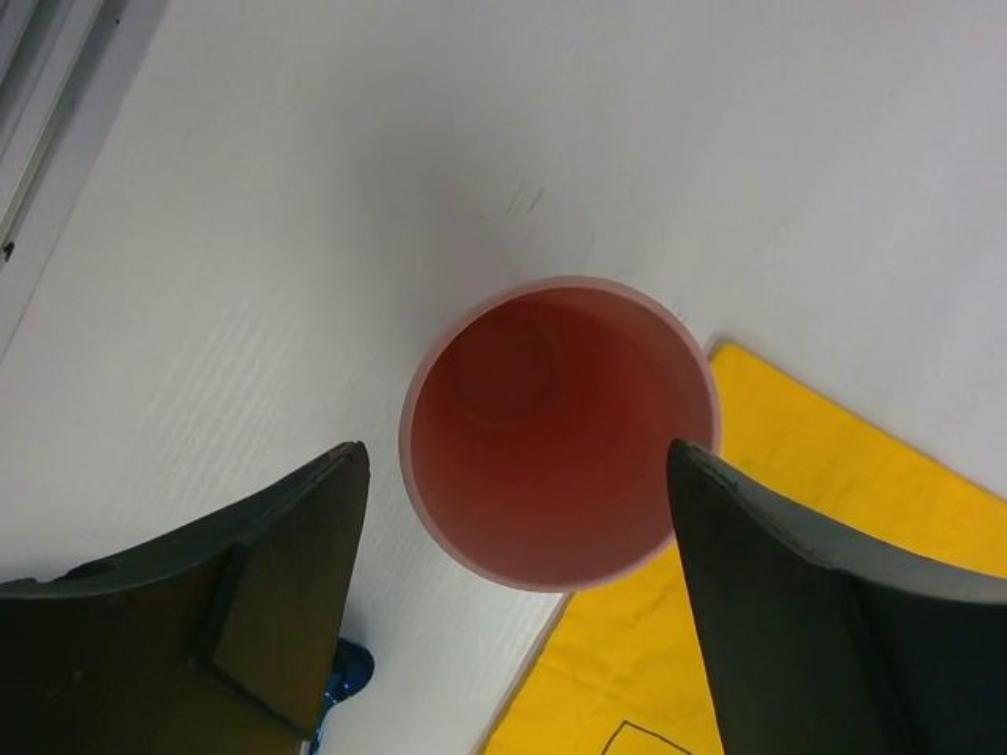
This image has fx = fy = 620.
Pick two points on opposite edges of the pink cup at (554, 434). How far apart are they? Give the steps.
Real size ~ 8.6 cm
Opposite edges: (484, 575), (628, 288)
Size in pixels = sqrt((628 - 484)**2 + (575 - 288)**2) = 321 px
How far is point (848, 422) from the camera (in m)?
0.315
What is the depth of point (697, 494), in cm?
12.3
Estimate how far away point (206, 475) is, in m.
0.277
